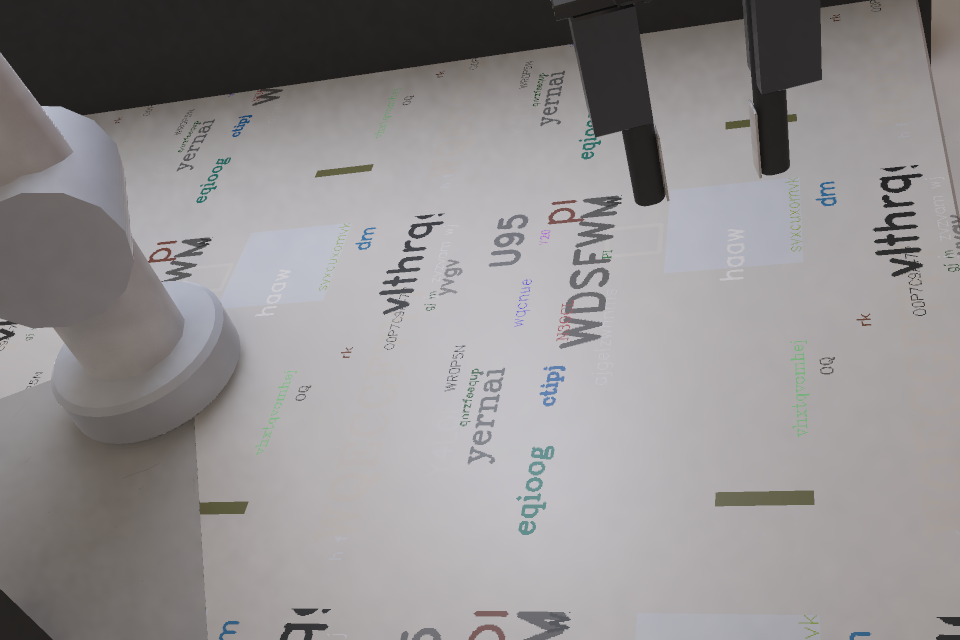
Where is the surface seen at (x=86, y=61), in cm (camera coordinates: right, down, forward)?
(-35.7, -23.4, 100.8)

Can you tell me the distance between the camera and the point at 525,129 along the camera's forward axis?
843 mm

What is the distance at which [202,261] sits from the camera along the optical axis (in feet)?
2.736

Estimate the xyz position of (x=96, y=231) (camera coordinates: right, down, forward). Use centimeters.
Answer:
(-21.2, -4.9, 61.5)

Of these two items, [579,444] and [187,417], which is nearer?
[579,444]

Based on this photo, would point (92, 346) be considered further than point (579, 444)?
Yes

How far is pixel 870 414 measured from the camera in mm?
577

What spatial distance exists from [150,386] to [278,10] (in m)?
0.389

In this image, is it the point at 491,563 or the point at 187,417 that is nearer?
the point at 491,563

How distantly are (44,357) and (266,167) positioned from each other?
230mm

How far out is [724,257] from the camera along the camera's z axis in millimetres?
688

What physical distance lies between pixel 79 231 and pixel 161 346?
11.3 cm

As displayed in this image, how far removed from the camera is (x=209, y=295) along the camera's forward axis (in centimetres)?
74.2

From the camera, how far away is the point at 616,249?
719 mm

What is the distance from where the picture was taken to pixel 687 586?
1.755 feet

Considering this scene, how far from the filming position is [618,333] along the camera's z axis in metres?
0.666

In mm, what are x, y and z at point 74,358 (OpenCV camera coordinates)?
(-267, 25, 733)

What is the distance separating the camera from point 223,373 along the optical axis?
0.719 metres

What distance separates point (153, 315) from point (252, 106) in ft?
1.122

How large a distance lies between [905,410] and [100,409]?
1.542 feet

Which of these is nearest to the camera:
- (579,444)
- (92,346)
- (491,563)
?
(491,563)

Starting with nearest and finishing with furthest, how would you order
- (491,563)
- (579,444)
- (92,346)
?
1. (491,563)
2. (579,444)
3. (92,346)

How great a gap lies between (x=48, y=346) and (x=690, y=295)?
0.464 m
